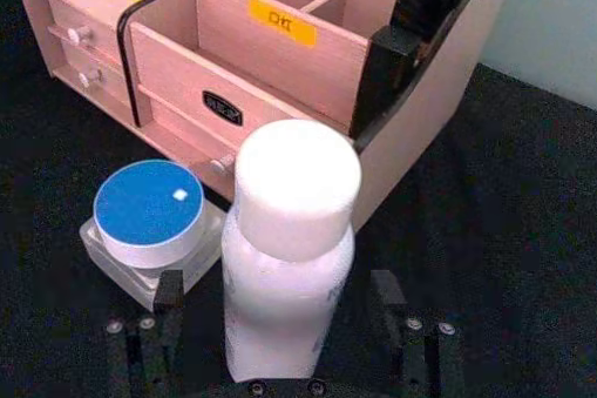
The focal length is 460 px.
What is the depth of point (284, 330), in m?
0.15
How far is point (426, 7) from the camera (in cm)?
23.2
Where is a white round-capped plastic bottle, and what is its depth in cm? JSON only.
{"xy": [287, 241], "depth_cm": 12.7}
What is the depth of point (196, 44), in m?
0.34
